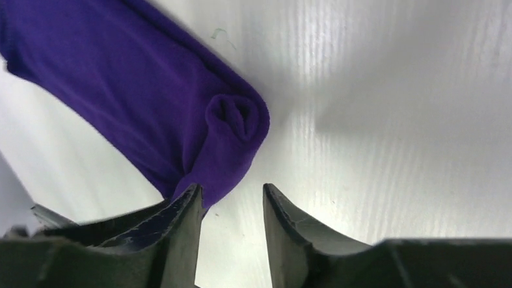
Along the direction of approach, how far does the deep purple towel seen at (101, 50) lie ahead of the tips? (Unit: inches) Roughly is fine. Estimated 5 in.
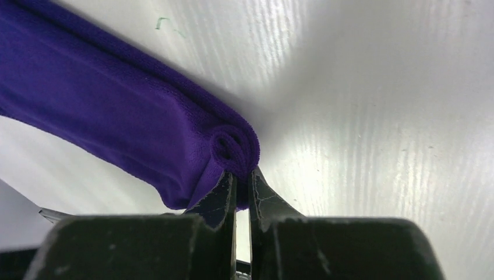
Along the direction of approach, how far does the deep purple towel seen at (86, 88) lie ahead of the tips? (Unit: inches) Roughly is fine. Estimated 2 in.
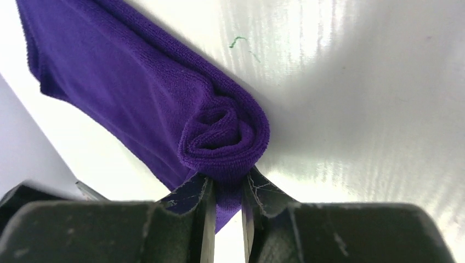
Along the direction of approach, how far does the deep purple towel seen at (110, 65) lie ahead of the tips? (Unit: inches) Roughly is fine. Estimated 3 in.
